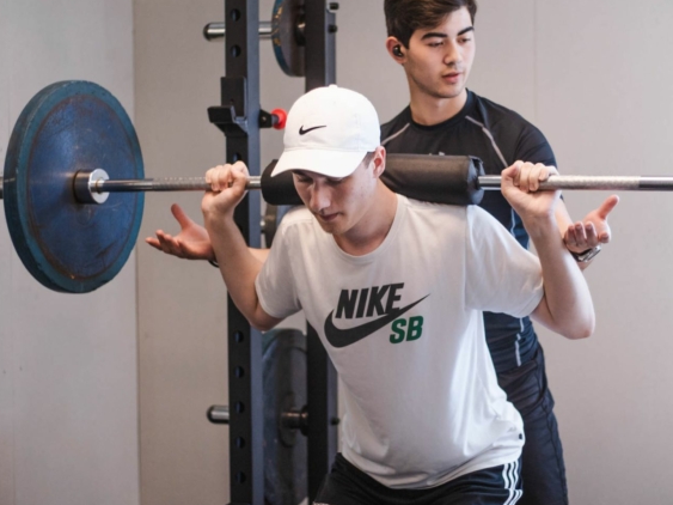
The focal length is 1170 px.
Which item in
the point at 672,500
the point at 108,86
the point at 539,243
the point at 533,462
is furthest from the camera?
the point at 108,86

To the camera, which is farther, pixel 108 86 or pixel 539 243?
pixel 108 86

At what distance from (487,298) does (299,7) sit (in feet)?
4.54

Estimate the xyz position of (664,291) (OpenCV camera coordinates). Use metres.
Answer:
(1.03, 0.12, 3.63)

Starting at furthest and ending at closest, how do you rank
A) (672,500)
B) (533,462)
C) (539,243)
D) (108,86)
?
1. (108,86)
2. (672,500)
3. (533,462)
4. (539,243)

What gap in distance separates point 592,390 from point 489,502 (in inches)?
61.1

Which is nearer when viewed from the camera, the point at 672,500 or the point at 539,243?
the point at 539,243

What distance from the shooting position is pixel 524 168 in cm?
222

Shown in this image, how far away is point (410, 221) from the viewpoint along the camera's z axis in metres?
2.33

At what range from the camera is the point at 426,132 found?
109 inches

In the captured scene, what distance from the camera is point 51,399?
4072 millimetres

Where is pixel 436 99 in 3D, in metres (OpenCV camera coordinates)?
(0.24, -0.36, 2.74)

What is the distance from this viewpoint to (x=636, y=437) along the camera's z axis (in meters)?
3.67

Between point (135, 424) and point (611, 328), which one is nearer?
point (611, 328)

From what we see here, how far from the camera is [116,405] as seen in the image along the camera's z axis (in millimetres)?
4359

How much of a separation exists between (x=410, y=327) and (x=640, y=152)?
5.45ft

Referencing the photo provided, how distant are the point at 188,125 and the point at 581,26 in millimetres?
1471

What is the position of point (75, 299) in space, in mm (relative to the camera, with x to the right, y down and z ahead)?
(-908, 166, 4155)

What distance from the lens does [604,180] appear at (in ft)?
7.31

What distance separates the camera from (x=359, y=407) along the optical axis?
7.82 ft

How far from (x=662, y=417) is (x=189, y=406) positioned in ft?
5.67

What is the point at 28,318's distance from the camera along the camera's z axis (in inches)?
156

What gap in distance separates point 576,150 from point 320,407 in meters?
1.19
